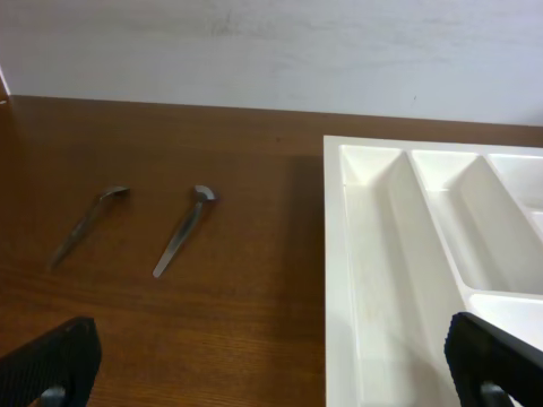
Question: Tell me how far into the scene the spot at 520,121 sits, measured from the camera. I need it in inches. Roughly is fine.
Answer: 23

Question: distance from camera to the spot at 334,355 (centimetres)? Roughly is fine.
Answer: 20

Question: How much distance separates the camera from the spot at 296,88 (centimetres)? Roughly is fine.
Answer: 59

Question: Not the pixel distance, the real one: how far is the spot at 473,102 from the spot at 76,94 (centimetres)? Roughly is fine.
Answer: 66

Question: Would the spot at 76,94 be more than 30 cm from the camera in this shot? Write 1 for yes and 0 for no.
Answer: 1

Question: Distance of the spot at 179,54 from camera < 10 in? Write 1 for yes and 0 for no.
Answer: 0

